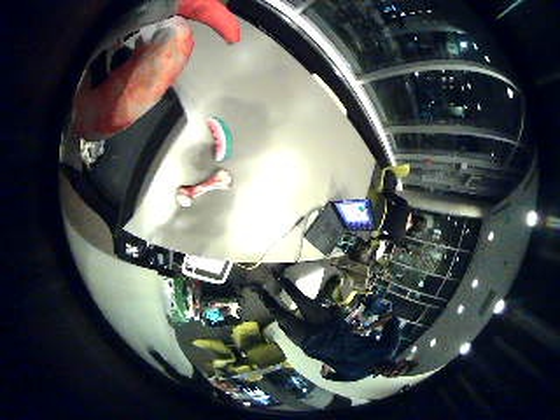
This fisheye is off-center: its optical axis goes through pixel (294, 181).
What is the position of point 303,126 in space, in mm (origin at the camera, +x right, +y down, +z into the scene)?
(32, -223, 591)

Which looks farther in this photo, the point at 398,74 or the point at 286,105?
the point at 398,74

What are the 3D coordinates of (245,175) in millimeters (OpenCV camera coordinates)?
(-185, 4, 459)

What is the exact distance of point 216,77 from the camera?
1.115ft

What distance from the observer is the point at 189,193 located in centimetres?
31.8

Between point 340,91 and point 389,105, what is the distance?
1.540 metres

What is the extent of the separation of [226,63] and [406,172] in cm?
252.8

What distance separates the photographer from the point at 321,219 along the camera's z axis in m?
0.712

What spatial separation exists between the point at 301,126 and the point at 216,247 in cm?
61.9

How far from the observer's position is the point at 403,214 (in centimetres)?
116.4

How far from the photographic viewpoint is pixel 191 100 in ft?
1.014

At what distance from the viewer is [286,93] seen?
513 mm

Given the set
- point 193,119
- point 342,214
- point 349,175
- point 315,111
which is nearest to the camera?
point 193,119

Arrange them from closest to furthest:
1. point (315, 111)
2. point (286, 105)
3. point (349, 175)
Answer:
point (286, 105), point (315, 111), point (349, 175)

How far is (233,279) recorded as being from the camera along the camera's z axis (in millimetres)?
1068

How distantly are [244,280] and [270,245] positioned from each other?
1138mm

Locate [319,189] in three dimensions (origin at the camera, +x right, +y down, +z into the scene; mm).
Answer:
(123, 82, 701)

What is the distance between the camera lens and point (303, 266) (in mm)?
1398

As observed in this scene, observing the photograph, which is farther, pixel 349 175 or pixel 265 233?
pixel 349 175

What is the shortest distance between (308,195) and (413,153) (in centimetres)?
325.8

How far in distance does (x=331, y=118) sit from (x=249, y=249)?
2.549 ft

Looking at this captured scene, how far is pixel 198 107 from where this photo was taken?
0.329 m

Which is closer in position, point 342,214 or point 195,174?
point 195,174
